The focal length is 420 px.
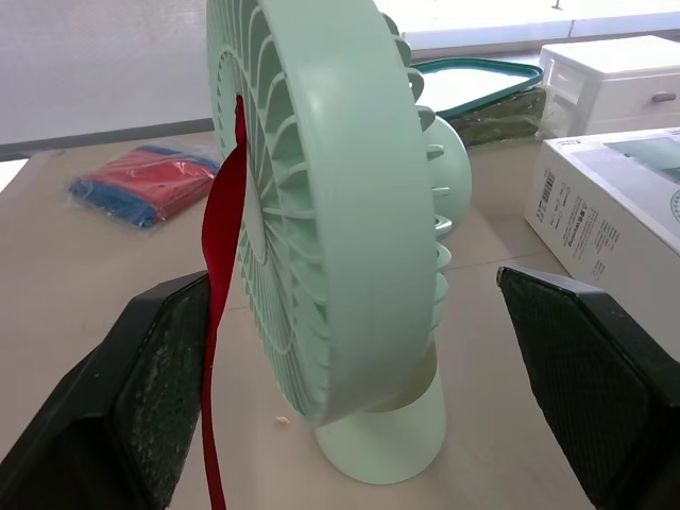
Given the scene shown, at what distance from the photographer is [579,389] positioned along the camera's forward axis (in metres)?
0.07

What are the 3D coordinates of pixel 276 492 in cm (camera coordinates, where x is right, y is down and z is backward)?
(-3.5, 13.1, -22.6)

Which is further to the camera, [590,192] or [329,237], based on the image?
[590,192]

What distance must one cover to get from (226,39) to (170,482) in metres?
0.11

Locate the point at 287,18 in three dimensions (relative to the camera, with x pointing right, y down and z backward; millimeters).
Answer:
(-9, -39, -70)

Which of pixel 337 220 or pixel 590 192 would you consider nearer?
pixel 337 220

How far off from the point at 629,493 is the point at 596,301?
0.03m

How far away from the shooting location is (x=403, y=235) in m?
0.07

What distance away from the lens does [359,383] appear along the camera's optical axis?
88mm

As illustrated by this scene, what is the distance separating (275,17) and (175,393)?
66 millimetres

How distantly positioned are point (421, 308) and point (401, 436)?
0.533ft

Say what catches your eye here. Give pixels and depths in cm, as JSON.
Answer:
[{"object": "red strap", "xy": [218, 276], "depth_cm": 9.9}]

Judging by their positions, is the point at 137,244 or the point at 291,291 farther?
the point at 137,244

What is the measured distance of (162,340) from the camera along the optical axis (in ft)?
0.22

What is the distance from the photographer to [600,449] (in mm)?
67

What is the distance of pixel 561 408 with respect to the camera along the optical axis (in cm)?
7.7

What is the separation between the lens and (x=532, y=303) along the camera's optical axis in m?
0.09

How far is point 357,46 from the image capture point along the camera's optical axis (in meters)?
0.07
